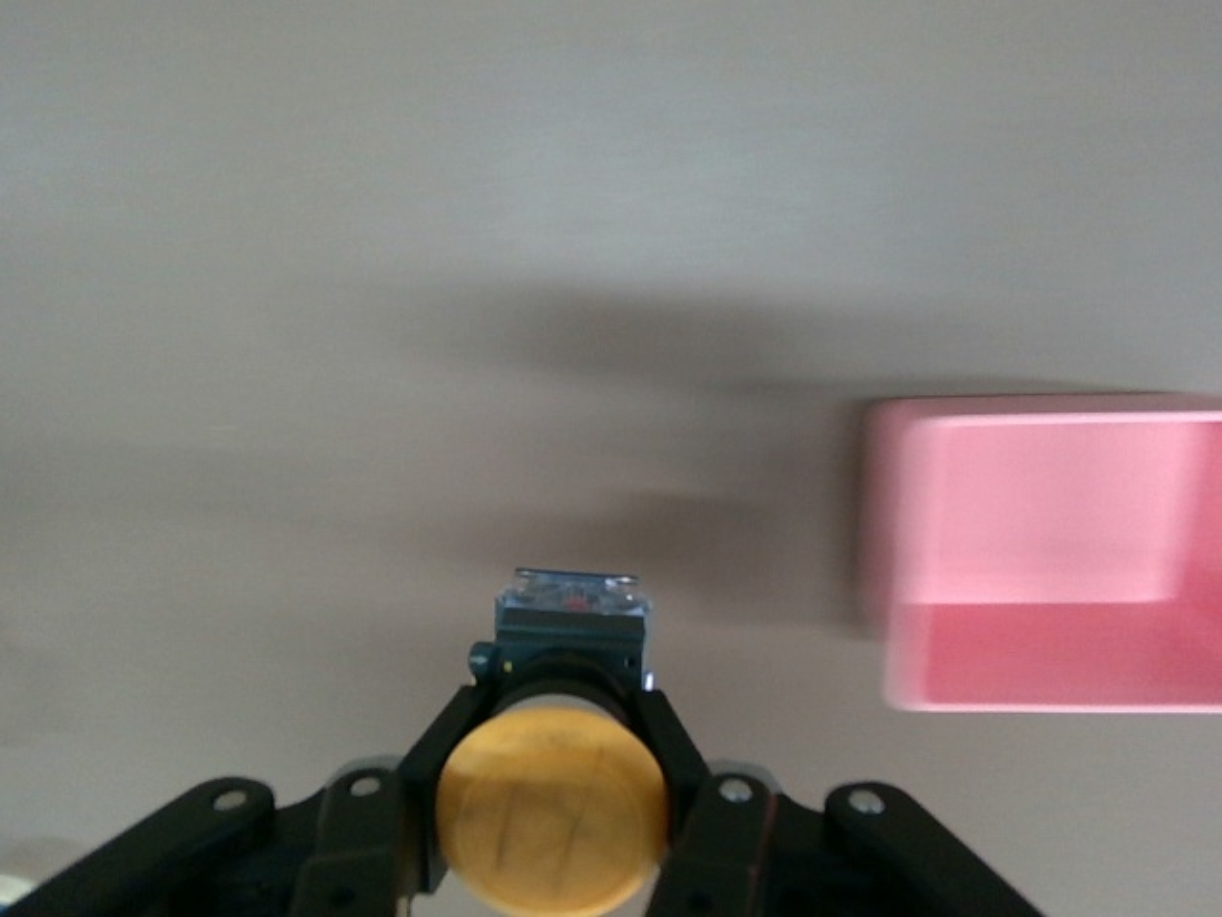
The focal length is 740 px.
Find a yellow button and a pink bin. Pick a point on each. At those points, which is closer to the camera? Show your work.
Yellow button: pixel (548, 793), depth ~ 11.7 cm
Pink bin: pixel (1041, 558), depth ~ 31.8 cm
Depths: 11.7 < 31.8
Closer to the camera: yellow button
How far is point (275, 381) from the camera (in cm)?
31.8
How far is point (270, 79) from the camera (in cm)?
28.7
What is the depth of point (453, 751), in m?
0.13
